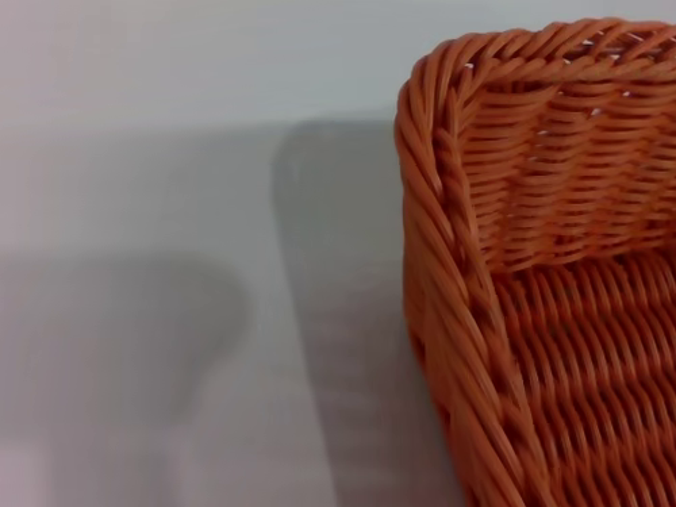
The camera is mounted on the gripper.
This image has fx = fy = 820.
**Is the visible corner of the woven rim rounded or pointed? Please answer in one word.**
Rounded

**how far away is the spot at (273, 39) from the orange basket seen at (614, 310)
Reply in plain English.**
Roughly 158 millimeters in a straight line.

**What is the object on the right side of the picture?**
It is an orange woven basket.

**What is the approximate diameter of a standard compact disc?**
A standard compact disc is approximately 12 centimetres in diameter.

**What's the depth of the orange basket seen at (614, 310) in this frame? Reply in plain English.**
It's roughly 288 millimeters from the lens.

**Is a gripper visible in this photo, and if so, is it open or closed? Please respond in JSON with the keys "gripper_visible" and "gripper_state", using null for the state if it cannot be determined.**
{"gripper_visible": false, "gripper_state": null}

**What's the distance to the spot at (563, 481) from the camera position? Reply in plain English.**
Roughly 253 millimeters.

